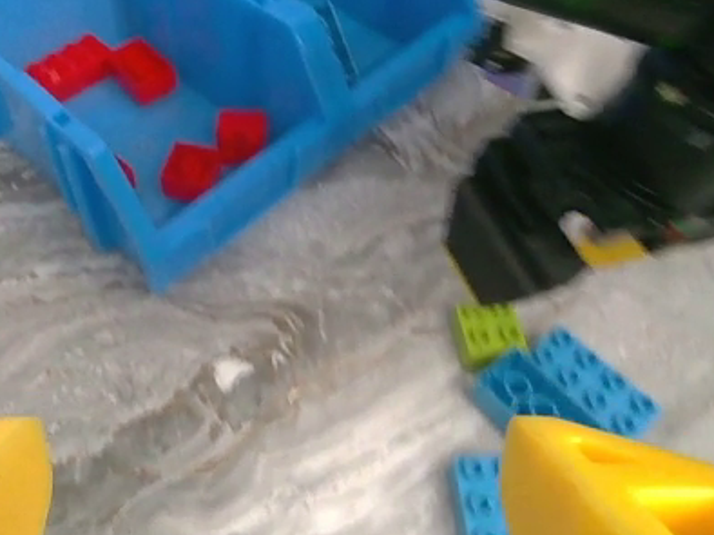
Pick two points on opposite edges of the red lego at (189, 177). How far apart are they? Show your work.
Real span ≈ 3.9 cm
Edges: (181, 202), (200, 145)
Span in pixels = √((200 − 181)² + (202 − 145)²) = 60 px
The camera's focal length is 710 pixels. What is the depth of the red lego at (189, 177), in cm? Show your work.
Depth = focal length × real span / span in pixels = 710 × 3.9 / 60 = 46.1 cm
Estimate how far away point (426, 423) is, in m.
0.37
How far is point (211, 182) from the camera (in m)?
0.45
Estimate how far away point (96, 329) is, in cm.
40.8
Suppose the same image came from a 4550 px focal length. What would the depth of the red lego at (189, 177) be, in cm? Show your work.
Depth = focal length × real span / span in pixels = 4550 × 3.9 / 60 = 295.8 cm
